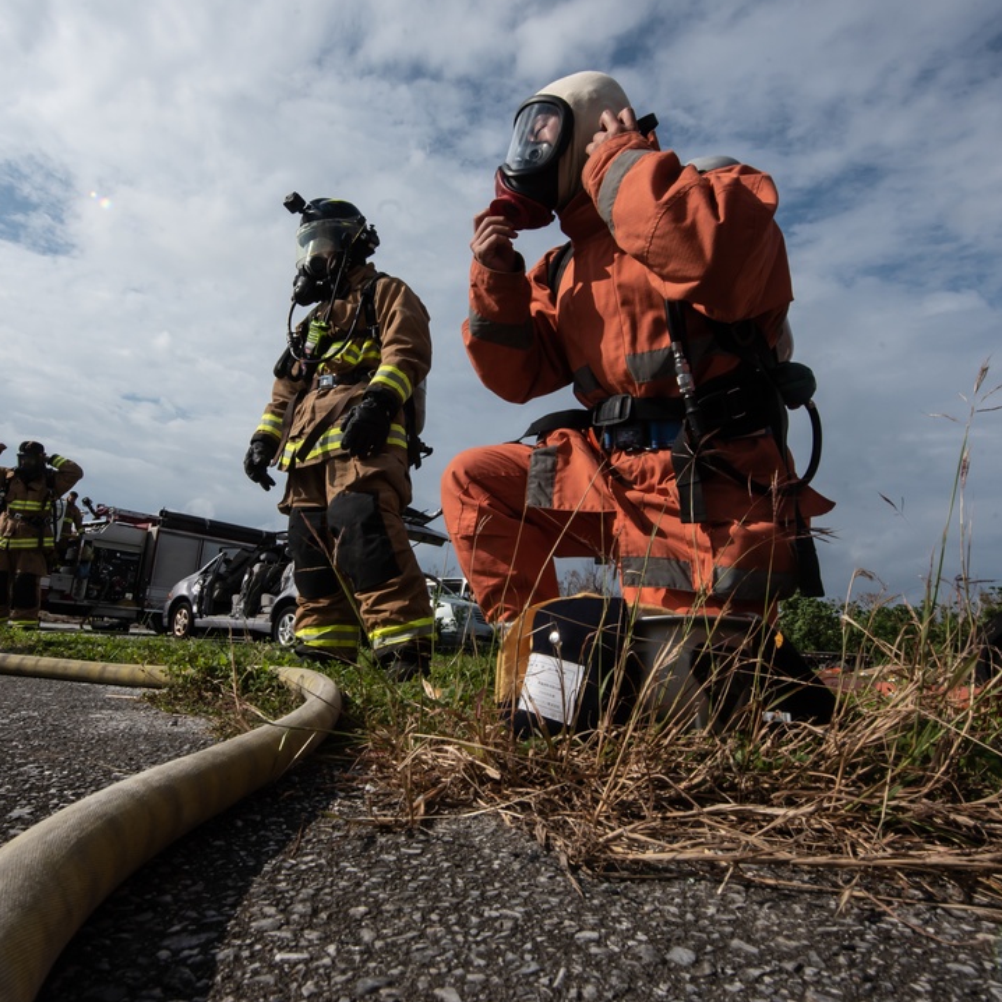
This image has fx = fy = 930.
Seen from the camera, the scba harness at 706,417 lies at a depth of 1.91 m.
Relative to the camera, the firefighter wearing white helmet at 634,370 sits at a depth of 1.97 m.
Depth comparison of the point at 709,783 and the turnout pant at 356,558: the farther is the turnout pant at 356,558.
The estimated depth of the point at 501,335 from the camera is 2.17 m.
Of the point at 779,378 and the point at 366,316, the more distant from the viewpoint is the point at 366,316.
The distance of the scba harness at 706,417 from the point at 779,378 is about 0.17 m.
